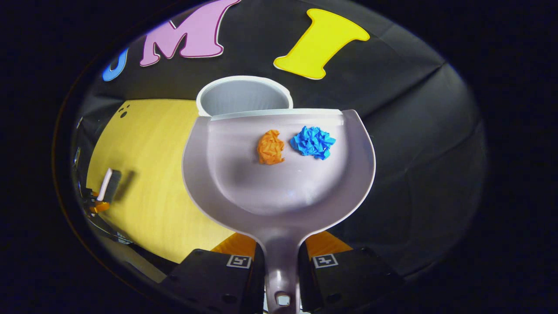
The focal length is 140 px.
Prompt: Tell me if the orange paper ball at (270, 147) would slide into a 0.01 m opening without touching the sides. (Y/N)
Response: N

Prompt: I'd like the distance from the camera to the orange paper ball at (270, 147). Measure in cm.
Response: 16.4 cm or so.

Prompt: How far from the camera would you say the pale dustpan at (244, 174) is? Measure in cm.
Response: Roughly 16.8 cm from the viewpoint.

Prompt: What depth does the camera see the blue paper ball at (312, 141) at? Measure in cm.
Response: Depth: 16.4 cm.

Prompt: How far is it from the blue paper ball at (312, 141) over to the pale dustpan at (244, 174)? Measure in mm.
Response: About 95 mm.

